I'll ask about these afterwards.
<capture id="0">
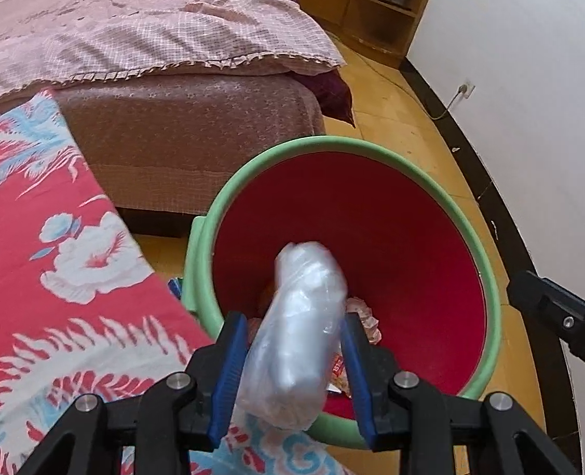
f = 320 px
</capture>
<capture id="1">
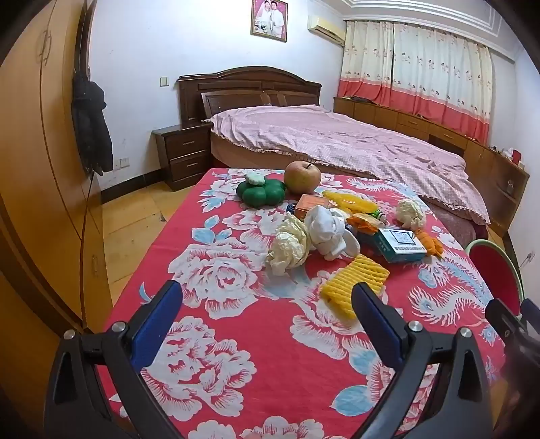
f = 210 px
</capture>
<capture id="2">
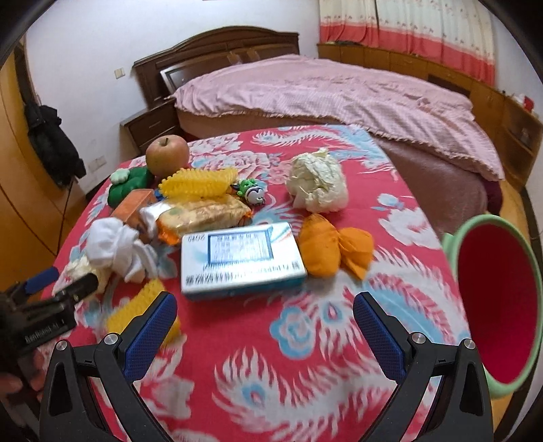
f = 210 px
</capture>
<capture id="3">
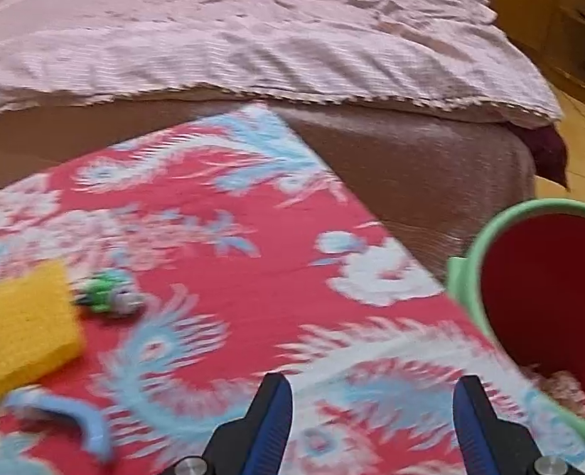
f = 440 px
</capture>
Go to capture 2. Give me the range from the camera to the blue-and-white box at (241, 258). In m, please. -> 0.151 m.
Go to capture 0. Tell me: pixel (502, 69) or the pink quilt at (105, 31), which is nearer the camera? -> The pink quilt at (105, 31).
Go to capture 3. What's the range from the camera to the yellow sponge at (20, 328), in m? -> 0.231 m.
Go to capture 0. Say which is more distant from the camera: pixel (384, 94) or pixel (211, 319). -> Pixel (384, 94).
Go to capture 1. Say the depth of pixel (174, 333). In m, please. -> 0.180 m.
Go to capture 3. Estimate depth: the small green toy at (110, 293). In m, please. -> 0.252 m.
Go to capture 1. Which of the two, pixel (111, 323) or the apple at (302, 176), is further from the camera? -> The apple at (302, 176).
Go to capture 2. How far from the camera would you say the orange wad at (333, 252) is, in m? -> 0.151 m.
